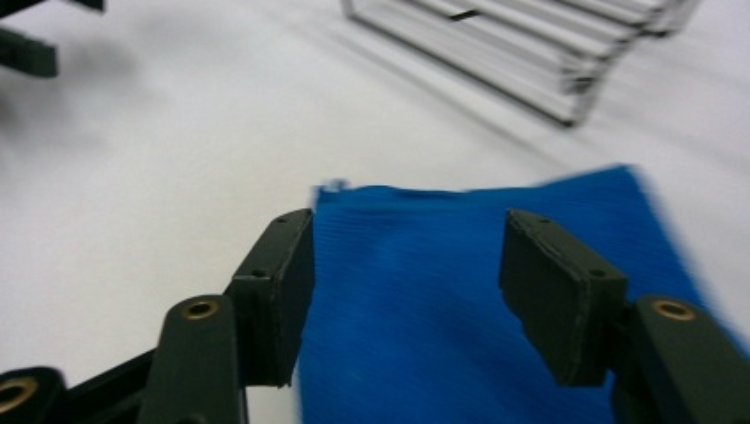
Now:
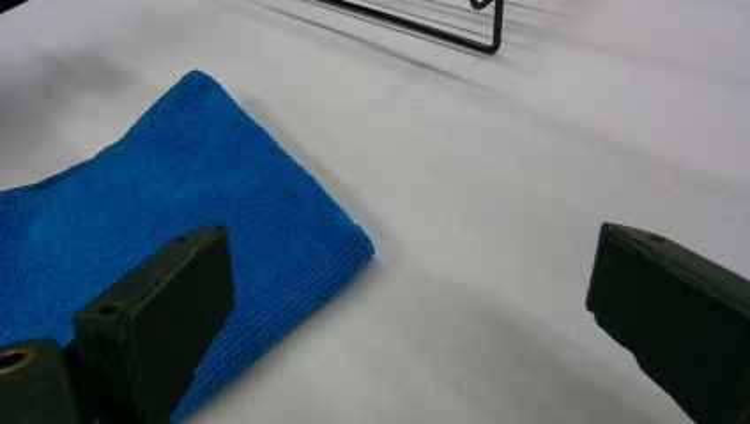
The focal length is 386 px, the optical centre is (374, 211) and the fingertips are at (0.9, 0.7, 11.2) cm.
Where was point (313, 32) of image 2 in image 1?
[391, 80]
